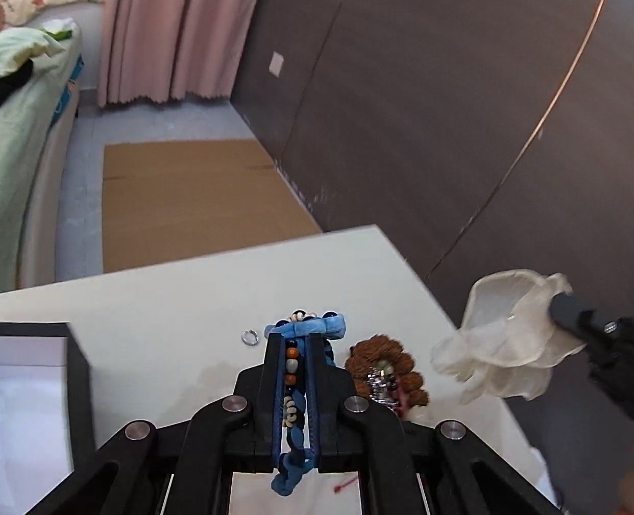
Check whether the distance from the camera to the spot at (198, 132) is below 200 centimeters.
A) No B) Yes
=> B
Depth ordering question: the spot at (160, 108) in front of the spot at (145, 153) relative to the camera?
A) No B) Yes
=> A
In this picture, how far from the camera is the spot at (446, 302)?
A) 103.2 centimeters B) 70.0 centimeters C) 152.2 centimeters
=> B
